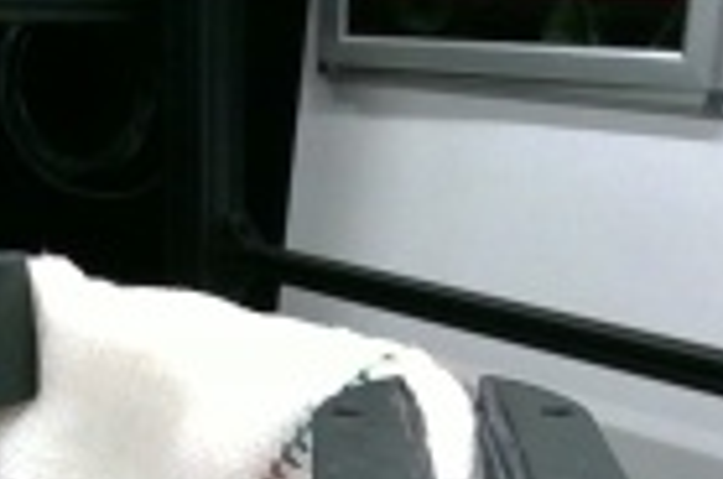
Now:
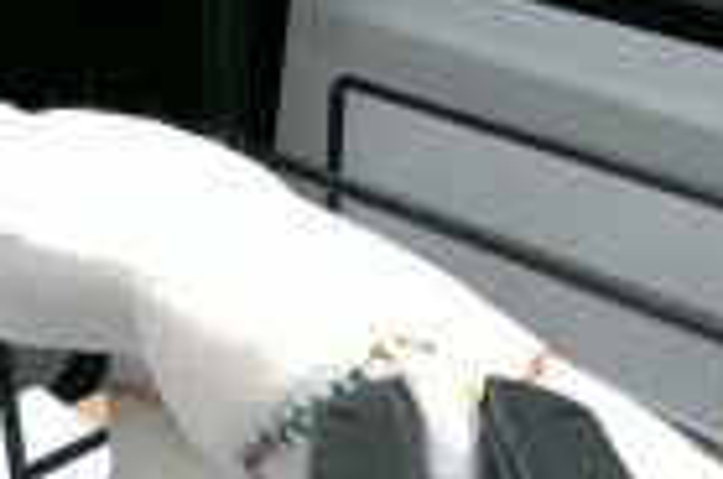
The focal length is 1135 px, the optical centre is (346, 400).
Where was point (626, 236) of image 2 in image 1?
out of view
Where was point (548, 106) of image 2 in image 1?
hidden
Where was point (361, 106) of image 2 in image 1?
hidden
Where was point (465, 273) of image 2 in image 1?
out of view
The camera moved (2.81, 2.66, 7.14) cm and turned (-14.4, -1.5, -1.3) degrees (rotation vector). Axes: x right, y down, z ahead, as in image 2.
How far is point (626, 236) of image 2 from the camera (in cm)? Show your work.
Match in image 1: out of view, so can't triangulate
Depth by eye ≈ 150.6 cm
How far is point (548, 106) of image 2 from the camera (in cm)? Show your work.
Match in image 1: hidden, so can't triangulate
Depth by eye ≈ 150.4 cm
